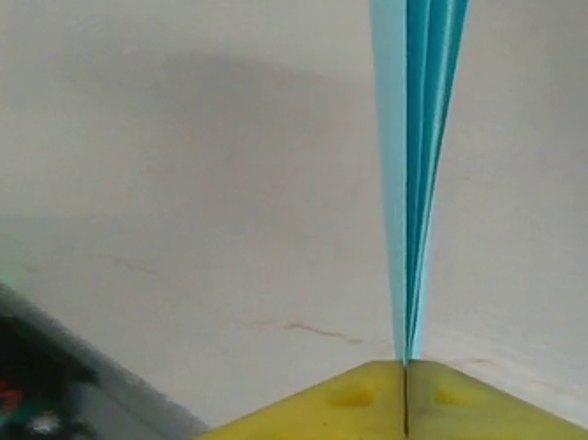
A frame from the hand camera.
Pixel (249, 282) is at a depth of 322 mm.
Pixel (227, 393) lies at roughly 334 mm from the camera.
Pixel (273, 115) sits 307 mm from the camera.
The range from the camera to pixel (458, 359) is 248 mm.
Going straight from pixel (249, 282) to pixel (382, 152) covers 94 mm.
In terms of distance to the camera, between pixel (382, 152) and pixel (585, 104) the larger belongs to pixel (382, 152).
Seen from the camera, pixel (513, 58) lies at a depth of 227 mm.
